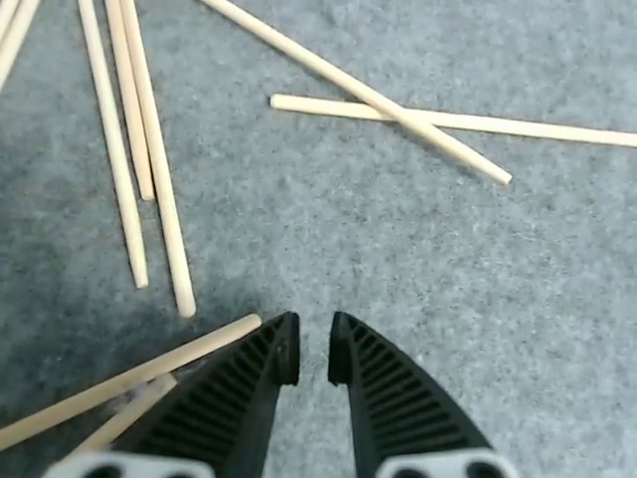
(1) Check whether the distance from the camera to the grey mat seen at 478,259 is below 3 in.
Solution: no
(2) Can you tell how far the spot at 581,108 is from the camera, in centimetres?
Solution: approx. 20.6 cm
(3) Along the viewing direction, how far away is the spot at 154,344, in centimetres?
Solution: approx. 14.4 cm
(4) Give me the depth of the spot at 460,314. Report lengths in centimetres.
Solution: approx. 16.3 cm
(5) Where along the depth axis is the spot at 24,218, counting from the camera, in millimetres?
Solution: approx. 151 mm
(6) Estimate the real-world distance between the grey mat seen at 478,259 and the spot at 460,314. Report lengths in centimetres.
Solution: approx. 2.3 cm
